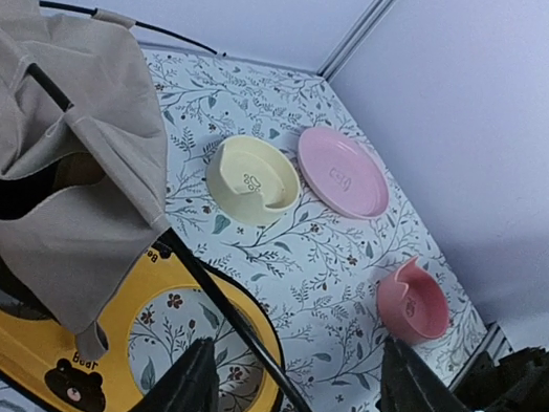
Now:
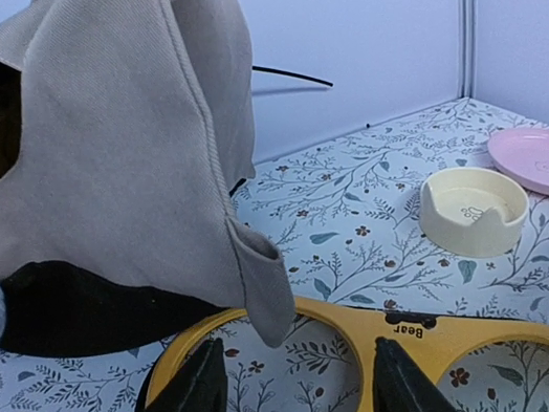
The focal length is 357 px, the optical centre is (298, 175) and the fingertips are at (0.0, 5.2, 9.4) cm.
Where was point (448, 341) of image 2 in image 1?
[172, 273]
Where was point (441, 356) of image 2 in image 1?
[161, 282]
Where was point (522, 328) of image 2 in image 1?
[228, 291]
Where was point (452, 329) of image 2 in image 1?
[178, 266]
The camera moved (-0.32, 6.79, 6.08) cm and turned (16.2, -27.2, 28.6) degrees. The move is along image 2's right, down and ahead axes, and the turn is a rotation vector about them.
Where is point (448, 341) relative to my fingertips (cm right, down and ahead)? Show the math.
Same point in image 1: (172, 273)
Lens distortion: too large to triangulate
Estimated depth ~ 20.6 cm
Right of the camera ~ 10.0 cm
Down from the camera ~ 11.0 cm
Offset = (right, down, depth) - fingertips = (10.0, 11.0, 20.6) - (0.0, 5.2, 9.4) = (10.0, 5.8, 11.2) cm
Is that point where the fingertips would close? no
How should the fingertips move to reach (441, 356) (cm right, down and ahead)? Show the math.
Same point in image 1: (161, 282)
Lens distortion: too large to triangulate
Estimated depth ~ 19.6 cm
Right of the camera ~ 9.2 cm
Down from the camera ~ 11.6 cm
Offset = (right, down, depth) - fingertips = (9.2, 11.6, 19.6) - (0.0, 5.2, 9.4) = (9.2, 6.4, 10.2) cm
Is that point where the fingertips would close? no
